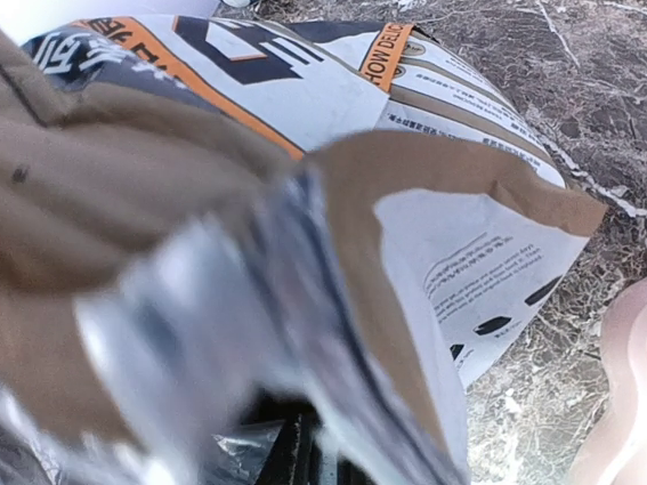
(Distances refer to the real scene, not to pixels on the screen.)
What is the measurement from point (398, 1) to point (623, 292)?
345 mm

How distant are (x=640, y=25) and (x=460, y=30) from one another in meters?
0.165

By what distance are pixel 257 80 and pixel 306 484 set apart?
3.46 inches

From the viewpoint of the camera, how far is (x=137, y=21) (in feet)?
0.250

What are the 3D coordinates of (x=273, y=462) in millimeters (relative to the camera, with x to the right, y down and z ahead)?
(-10, 43, 68)

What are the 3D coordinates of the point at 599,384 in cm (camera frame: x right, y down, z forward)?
(18.4, 9.6, 20.5)

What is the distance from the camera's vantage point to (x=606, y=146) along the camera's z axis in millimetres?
224

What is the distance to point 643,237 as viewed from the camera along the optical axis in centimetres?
20.2

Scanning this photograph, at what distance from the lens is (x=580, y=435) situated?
20.4cm

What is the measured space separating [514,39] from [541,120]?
0.083 metres

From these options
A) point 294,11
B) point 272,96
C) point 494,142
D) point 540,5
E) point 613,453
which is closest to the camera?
point 272,96

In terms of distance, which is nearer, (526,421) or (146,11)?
(526,421)

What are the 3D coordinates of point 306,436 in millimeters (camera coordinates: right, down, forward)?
(-4, 41, 75)

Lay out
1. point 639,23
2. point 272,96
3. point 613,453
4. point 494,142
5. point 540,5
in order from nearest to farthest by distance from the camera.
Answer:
point 272,96 → point 494,142 → point 613,453 → point 639,23 → point 540,5

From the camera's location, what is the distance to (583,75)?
9.35 inches

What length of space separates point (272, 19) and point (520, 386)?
51.4 centimetres

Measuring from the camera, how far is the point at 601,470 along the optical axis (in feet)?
0.520

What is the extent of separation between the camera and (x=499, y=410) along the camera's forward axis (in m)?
0.243

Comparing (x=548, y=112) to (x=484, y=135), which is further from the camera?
(x=548, y=112)

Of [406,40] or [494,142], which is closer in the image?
[494,142]

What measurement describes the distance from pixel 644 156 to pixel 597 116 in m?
0.047

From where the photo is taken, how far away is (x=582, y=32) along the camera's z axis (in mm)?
239

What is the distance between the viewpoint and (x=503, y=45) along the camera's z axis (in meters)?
0.281
